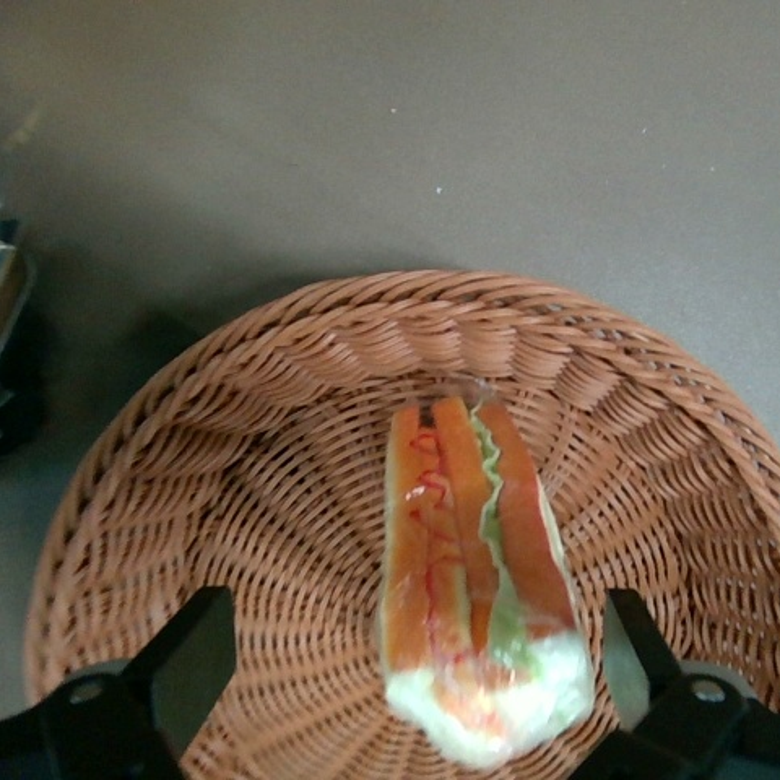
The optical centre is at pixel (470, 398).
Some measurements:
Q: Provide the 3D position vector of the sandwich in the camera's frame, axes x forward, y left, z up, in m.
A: [0.158, 0.000, -0.047]
